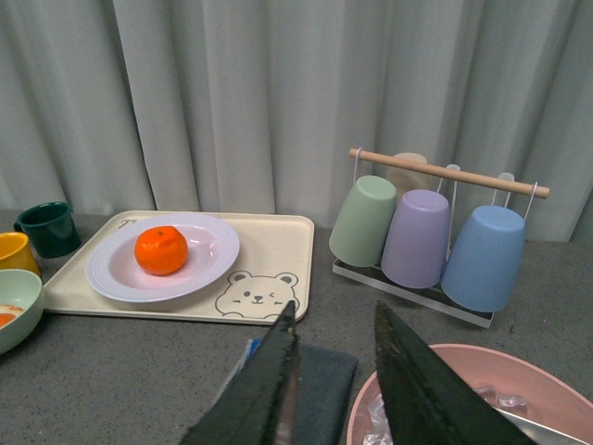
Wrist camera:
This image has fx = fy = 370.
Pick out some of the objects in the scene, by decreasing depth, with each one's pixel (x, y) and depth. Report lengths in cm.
cream bear tray: [273, 260], 59.5 cm
dark green mug: [50, 227], 59.1 cm
yellow mug: [15, 250], 54.9 cm
pink plate: [112, 270], 53.7 cm
orange fruit: [163, 250], 53.3 cm
cup drying rack: [434, 298], 50.5 cm
light green bowl: [22, 288], 48.8 cm
green plastic cup: [358, 236], 47.5 cm
purple cup: [417, 240], 42.8 cm
blue cup: [482, 268], 40.1 cm
dark gray cloth: [326, 375], 38.8 cm
pink bowl: [551, 402], 29.3 cm

